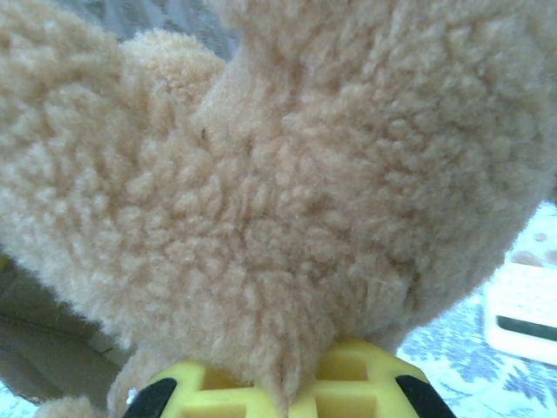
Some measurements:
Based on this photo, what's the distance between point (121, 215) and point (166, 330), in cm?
My estimate is 2.5 centimetres.
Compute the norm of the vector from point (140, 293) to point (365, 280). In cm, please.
I'd say 4.7 centimetres.
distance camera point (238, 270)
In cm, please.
Around 6.6 centimetres.
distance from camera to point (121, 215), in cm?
6.5 centimetres, roughly.
